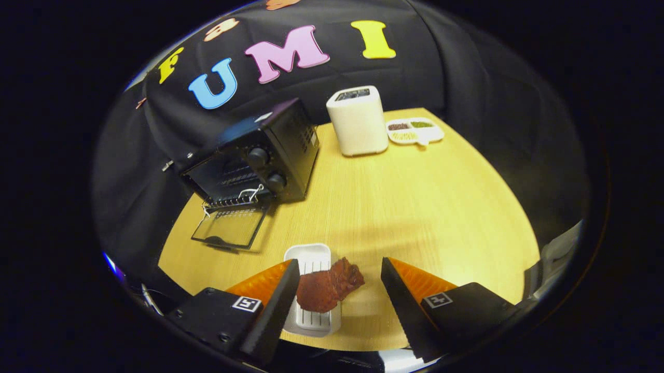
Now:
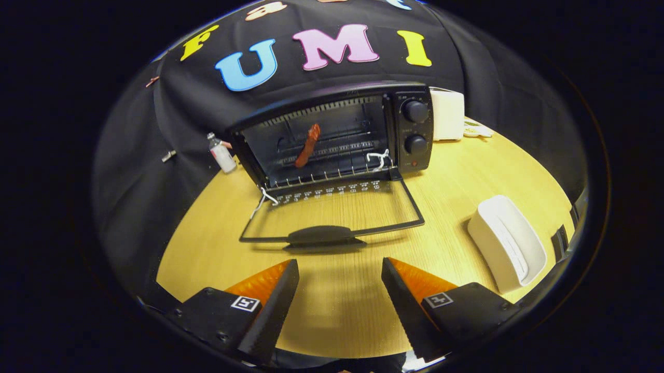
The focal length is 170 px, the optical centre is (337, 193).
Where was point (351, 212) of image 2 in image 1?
[246, 227]
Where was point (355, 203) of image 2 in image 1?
[250, 220]
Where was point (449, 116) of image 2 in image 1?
[358, 128]
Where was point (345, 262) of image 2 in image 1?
[230, 260]
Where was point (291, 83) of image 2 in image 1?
[252, 97]
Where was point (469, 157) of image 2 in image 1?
[378, 174]
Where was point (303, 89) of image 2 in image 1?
[262, 102]
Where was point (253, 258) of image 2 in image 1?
[201, 250]
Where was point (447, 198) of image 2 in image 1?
[308, 226]
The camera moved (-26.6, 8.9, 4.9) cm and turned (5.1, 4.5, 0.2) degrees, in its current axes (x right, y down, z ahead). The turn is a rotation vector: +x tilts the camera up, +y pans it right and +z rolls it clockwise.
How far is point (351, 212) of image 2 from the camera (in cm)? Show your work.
Same point in image 1: (246, 227)
Lens distortion: too large to triangulate
Estimated depth ≈ 27.5 cm
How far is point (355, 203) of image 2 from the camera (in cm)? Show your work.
Same point in image 1: (250, 220)
Lens distortion: too large to triangulate
Estimated depth ≈ 29.0 cm
